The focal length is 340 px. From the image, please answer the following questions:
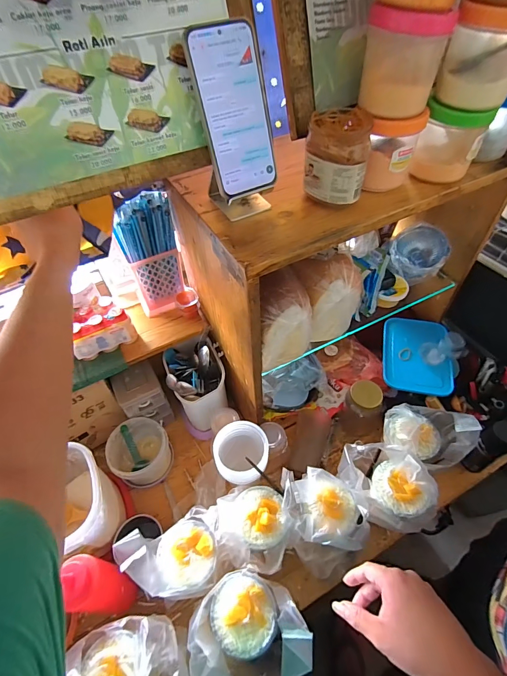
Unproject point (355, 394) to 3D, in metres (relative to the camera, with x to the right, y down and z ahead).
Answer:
(0.208, 0.116, 0.701)

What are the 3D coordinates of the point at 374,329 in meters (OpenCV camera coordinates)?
(0.302, -0.020, 0.858)

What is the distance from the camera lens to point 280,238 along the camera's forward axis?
0.425m

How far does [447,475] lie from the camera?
74.0 cm

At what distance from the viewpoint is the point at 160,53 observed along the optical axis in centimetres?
36.1

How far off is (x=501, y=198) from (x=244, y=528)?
686 mm

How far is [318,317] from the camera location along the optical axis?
1.783 feet

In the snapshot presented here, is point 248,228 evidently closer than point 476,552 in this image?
Yes

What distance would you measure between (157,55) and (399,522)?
27.28 inches

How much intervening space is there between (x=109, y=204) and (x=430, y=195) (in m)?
0.477

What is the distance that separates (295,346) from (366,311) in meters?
0.187

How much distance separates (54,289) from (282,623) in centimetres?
50.1

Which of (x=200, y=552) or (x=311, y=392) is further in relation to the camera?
(x=311, y=392)

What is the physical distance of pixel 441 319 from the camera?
80.2 cm

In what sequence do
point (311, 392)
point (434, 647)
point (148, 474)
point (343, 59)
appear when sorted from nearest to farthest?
1. point (434, 647)
2. point (343, 59)
3. point (148, 474)
4. point (311, 392)

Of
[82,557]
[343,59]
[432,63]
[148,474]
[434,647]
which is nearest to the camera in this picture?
[434,647]

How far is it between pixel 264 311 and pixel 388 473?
341 mm

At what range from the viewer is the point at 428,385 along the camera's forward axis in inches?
28.36

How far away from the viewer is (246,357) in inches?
21.84

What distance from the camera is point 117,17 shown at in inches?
13.17

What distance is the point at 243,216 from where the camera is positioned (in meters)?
0.462

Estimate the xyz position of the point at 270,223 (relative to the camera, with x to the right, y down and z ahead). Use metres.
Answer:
(0.022, -0.150, 0.451)

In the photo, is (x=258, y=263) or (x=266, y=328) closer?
(x=258, y=263)
